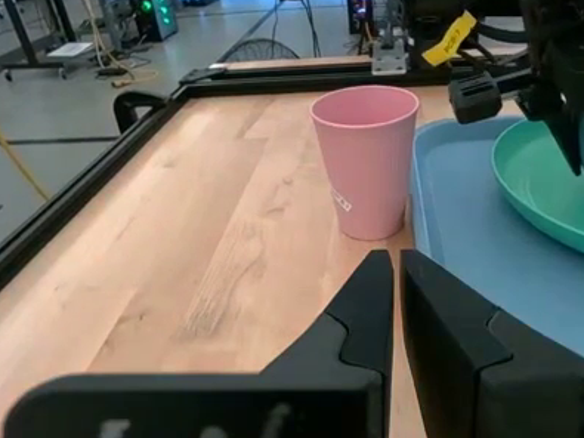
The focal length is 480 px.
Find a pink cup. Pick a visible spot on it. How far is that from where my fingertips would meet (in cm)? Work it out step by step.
Where the fingertips would meet: pixel (390, 265), depth ~ 11.0 cm
Pink cup: pixel (376, 178), depth ~ 36.2 cm
Forward = object depth - fingertip depth = 36.2 - 11.0 = 25.2 cm
Right of the fingertips ~ 1.3 cm
Down from the fingertips ~ -2.2 cm
Distance = sqrt(forward**2 + right**2 + down**2) = sqrt(25.2**2 + 1.3**2 + (-2.2)**2) = 25.3 cm
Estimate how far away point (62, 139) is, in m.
2.672
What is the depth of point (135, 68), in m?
3.463
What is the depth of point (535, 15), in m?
0.317
